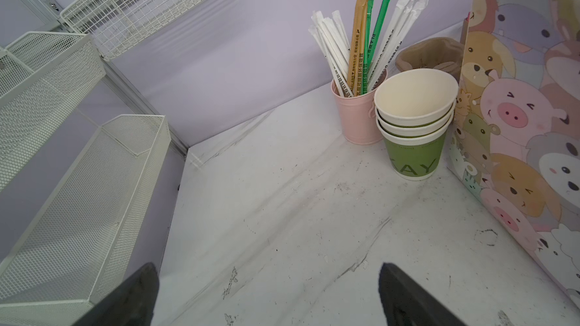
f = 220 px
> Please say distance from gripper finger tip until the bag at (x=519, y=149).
roughly 26.4 centimetres
